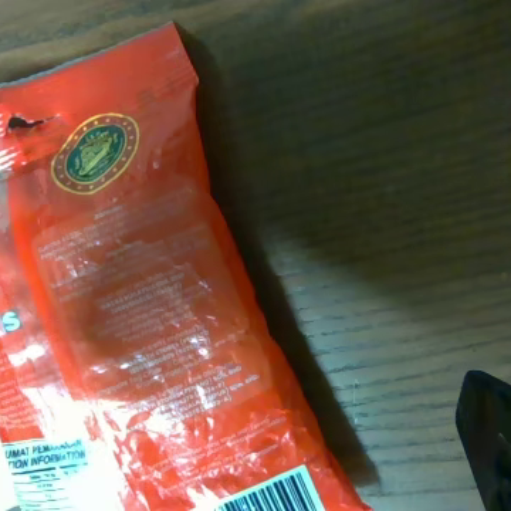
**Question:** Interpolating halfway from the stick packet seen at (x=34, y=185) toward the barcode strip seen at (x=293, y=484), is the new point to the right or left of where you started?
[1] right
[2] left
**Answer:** 1

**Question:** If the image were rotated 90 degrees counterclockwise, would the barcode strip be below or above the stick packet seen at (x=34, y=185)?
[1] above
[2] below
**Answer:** 1

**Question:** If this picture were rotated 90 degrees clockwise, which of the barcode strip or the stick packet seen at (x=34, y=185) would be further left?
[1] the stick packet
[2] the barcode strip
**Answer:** 2

